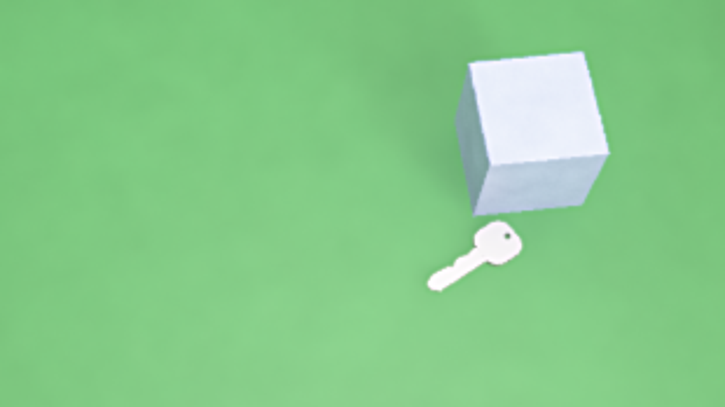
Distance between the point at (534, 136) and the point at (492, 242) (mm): 64
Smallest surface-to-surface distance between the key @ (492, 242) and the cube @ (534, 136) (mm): 6
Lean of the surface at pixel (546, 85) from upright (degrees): 90
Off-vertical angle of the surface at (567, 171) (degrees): 0
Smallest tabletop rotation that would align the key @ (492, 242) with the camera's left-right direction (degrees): 35
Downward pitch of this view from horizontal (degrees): 64
